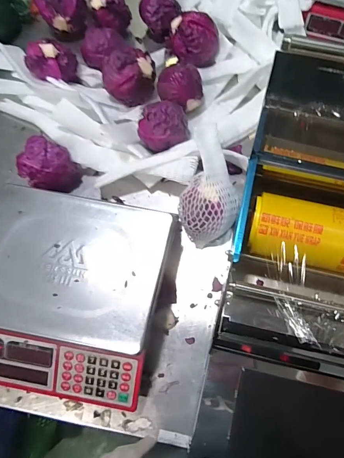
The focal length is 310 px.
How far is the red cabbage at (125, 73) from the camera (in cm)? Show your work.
Edges: (129, 46), (129, 107)
True span ~ 13.0 cm
Span in the image = 107 - 46 = 61 px
Depth = focal length * true span / span in the image = 310 * 13.0 / 61 = 66.1 cm
